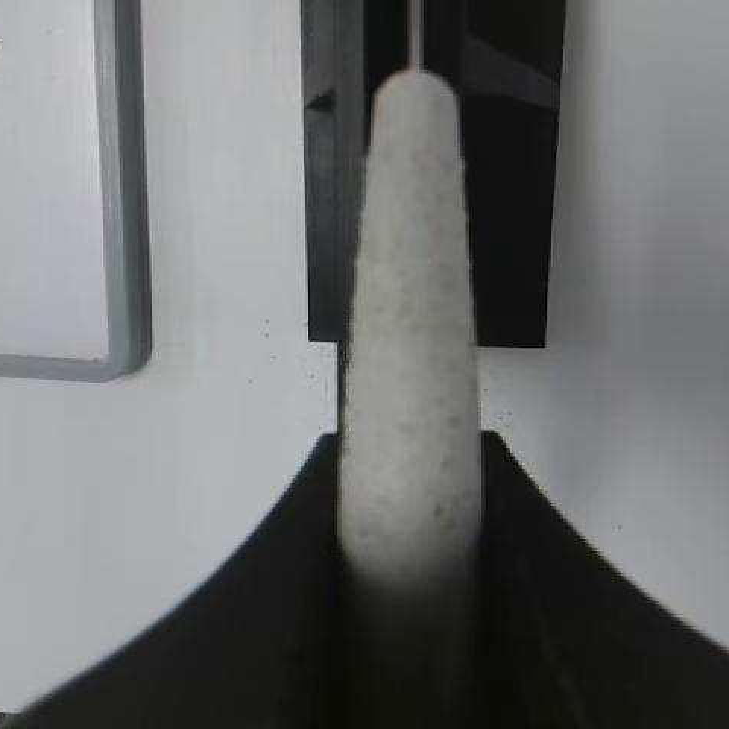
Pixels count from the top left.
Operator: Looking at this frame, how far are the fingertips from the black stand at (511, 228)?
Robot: 13.7 centimeters
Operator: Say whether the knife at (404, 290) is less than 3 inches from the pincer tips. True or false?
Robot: true
